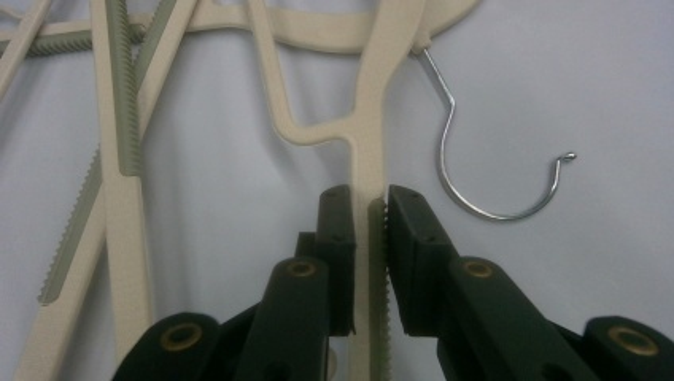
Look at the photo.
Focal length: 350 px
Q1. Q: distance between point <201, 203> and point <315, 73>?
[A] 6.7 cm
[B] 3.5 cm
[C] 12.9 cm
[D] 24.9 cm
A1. A

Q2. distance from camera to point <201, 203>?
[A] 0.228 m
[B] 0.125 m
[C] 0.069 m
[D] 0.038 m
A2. B

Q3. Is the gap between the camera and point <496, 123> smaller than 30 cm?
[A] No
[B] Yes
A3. B

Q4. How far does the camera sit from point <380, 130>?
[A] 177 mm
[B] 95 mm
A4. B

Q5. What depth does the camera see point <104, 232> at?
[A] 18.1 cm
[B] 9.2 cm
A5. B

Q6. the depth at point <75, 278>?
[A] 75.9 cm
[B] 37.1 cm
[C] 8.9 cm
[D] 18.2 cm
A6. C

